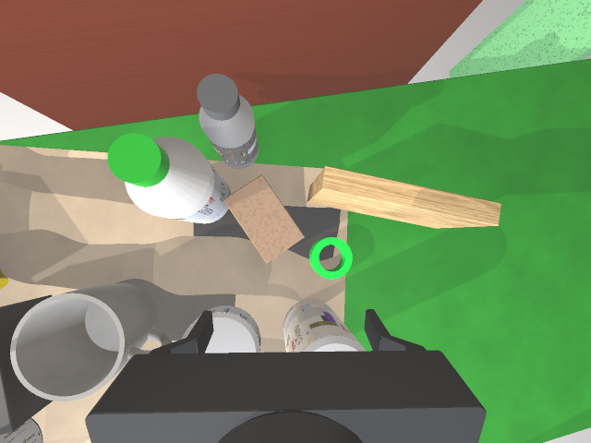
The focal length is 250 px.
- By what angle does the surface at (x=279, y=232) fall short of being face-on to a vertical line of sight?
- 0 degrees
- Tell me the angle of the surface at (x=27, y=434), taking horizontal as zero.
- 90 degrees
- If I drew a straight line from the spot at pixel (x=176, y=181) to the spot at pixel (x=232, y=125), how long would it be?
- 3 in
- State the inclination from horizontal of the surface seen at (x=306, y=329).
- 90 degrees
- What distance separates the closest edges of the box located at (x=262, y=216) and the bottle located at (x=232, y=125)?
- 1 in
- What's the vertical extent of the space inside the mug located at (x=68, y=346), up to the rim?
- 3 in
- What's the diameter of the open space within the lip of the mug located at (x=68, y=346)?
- 3 in
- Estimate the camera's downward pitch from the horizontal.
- 84 degrees
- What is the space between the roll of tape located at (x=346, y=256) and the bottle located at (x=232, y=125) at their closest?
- 5 in
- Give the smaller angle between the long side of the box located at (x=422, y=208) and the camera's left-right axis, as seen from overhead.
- 11 degrees
